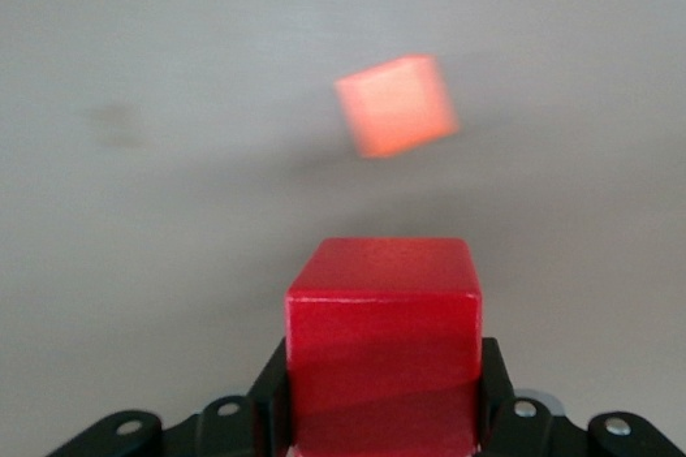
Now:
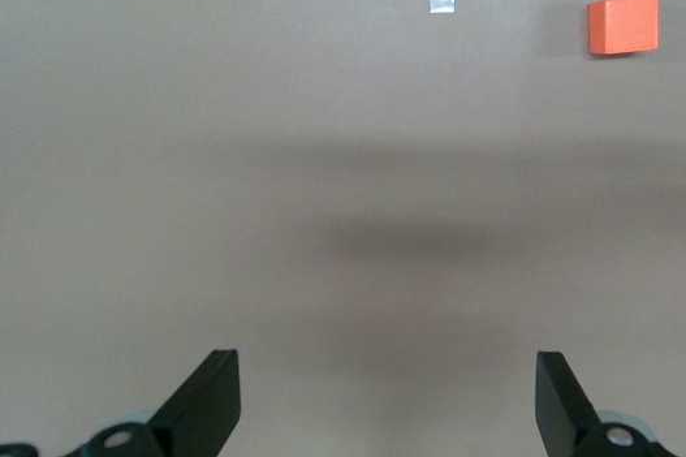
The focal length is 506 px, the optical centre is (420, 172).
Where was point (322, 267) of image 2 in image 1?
out of view
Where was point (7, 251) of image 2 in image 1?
out of view
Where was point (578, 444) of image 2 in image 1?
on the gripper
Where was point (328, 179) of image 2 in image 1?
[34, 441]
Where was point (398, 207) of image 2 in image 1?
hidden
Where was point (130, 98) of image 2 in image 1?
out of view
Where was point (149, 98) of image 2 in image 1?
out of view
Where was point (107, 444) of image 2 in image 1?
on the gripper
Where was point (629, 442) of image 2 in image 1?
on the gripper
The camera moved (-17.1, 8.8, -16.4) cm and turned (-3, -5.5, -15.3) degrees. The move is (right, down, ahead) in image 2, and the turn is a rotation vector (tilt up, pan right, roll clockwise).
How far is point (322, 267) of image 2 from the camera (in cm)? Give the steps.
In image 1: out of view, so can't triangulate
Depth by eye ≈ 57.1 cm
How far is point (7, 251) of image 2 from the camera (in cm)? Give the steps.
In image 1: out of view, so can't triangulate
Depth by eye ≈ 56.7 cm
